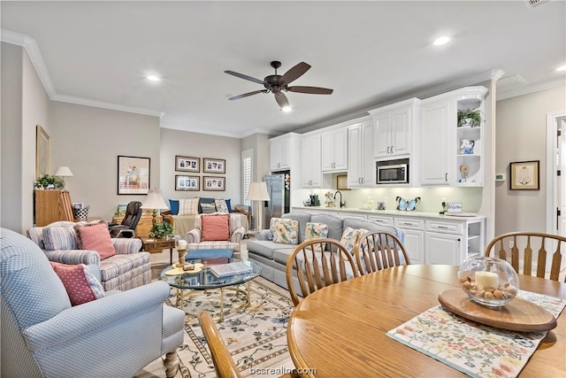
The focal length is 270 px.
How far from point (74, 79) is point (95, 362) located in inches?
166

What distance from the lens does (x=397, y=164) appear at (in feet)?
15.0

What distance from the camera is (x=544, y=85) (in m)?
3.88

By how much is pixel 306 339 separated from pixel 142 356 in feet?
3.89

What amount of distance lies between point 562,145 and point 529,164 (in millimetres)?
493

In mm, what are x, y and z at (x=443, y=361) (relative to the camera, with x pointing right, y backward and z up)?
(446, -752, -479)

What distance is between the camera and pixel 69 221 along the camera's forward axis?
3.52 m

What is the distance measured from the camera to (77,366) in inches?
50.0

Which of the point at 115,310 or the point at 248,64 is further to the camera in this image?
the point at 248,64

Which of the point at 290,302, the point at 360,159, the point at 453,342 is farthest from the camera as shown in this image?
the point at 360,159

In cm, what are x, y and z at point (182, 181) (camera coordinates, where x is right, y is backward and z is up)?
(-254, -684, 20)

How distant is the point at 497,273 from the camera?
1079 mm

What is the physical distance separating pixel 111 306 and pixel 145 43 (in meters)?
2.81

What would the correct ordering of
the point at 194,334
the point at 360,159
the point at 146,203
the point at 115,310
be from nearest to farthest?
the point at 115,310 → the point at 194,334 → the point at 146,203 → the point at 360,159

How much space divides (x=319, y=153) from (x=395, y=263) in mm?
4336

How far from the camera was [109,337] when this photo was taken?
138 cm

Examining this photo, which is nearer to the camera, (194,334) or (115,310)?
(115,310)

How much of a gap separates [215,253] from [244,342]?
147cm

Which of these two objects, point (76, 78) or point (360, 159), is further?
point (360, 159)

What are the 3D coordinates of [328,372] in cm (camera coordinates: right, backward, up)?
(12, -71, -48)

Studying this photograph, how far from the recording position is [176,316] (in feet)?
5.77

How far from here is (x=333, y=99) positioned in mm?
4801

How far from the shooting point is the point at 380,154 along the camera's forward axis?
465 cm
